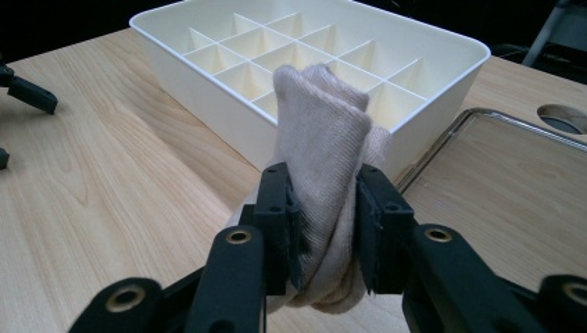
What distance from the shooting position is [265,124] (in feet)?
0.643

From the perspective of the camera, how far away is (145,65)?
15.49 inches

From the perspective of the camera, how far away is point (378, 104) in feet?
0.920

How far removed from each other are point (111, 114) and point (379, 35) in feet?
0.980

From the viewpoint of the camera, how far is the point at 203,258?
0.675 ft

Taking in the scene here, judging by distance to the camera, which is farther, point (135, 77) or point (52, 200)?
point (135, 77)

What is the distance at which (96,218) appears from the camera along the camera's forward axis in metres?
0.230

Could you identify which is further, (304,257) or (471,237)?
(471,237)

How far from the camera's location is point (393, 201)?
73 mm

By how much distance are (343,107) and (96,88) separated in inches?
14.96

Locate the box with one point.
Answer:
(210, 83)

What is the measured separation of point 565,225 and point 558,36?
1.691m

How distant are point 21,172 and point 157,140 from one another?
0.380 ft

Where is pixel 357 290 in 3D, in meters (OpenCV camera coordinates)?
(0.019, 0.037, 0.091)

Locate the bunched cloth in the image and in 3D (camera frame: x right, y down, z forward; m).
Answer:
(322, 158), at (0.008, -0.002, 0.085)

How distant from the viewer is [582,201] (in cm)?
23.1

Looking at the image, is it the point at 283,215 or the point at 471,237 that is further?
the point at 471,237

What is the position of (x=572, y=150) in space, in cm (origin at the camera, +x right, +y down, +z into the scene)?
(25.0, -1.4, 26.8)

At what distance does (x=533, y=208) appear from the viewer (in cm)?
22.7
